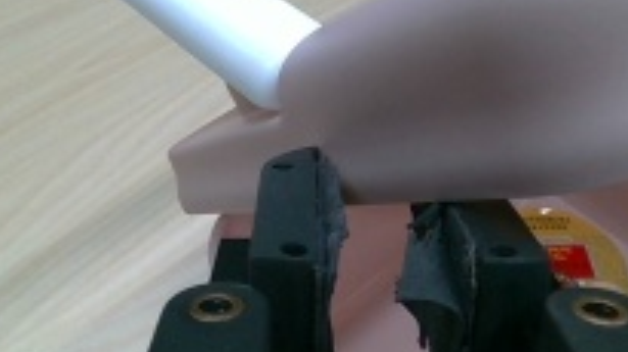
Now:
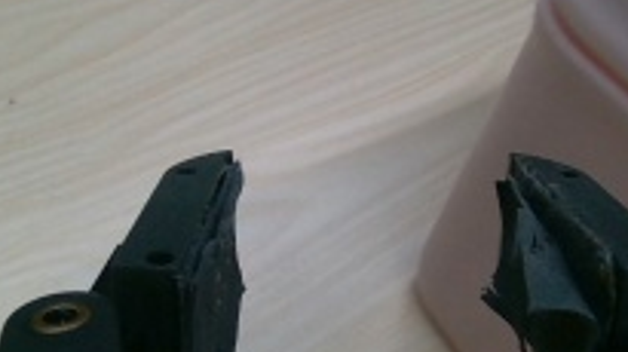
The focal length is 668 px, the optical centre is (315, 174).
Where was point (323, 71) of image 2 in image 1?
[167, 222]
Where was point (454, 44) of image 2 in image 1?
hidden
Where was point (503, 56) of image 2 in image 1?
hidden
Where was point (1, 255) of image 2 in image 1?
out of view
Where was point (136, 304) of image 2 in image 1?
on the gripper
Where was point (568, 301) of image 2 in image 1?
on the gripper
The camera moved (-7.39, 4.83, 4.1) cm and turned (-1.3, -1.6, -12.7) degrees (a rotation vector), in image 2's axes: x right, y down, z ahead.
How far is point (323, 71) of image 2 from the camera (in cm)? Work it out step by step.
In image 1: (167, 222)
Lens distortion: small
With the camera's turn undone = (167, 222) rotated by (1.3, 1.6, 12.7) degrees = (181, 175)
Parallax in x = 181 - 323 = -142 px
Pixels from centre = 181 - 315 = -134 px
Depth = (focal length × move right - pixels from centre × move ahead) / parallax = (668 × (-7.39) - (-134) × 4.1) / (-142) = (-4936.52 - (-549.4)) / (-142) = -4387.12 / (-142) = 30.9 cm
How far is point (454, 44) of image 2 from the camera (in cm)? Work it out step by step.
In image 1: hidden, so can't triangulate
Depth by eye ≈ 33.7 cm
